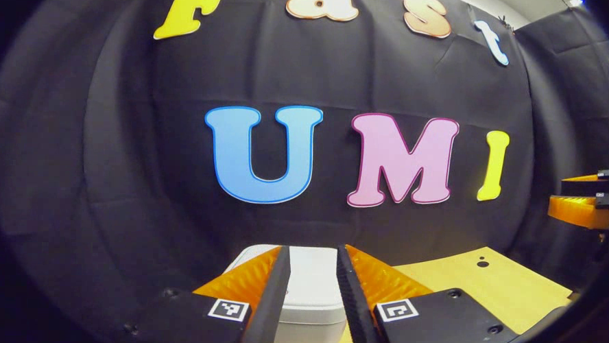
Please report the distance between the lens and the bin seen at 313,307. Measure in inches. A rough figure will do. 10
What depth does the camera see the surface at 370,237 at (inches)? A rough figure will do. 27
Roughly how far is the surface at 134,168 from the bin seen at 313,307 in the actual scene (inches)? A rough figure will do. 27
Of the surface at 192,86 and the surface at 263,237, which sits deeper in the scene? surface at 263,237
